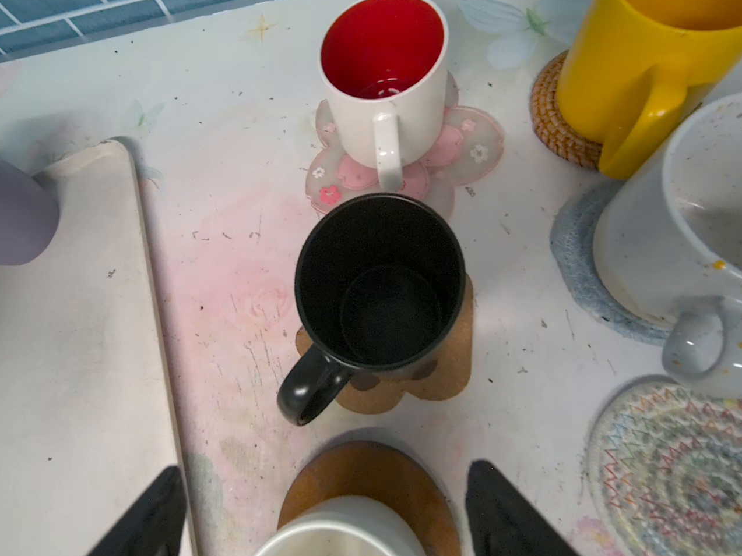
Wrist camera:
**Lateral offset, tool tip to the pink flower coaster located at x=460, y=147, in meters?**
Right by 0.111m.

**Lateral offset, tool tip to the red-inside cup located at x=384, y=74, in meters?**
Right by 0.052m.

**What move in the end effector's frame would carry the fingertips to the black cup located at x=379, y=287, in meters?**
Right by 0.043m, down by 0.057m, forward by 0.180m.

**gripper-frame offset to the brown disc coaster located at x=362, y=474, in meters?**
Right by 0.028m, down by 0.137m, forward by 0.101m.

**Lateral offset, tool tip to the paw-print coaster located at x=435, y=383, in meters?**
Right by 0.077m.

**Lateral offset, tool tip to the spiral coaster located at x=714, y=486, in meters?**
Right by 0.212m.

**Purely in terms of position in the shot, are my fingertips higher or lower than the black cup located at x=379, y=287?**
Lower.

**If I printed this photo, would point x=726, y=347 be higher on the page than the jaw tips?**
Yes.

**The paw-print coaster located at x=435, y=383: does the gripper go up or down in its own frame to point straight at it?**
Down.

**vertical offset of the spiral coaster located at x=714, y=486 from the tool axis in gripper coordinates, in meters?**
Down by 0.108m.

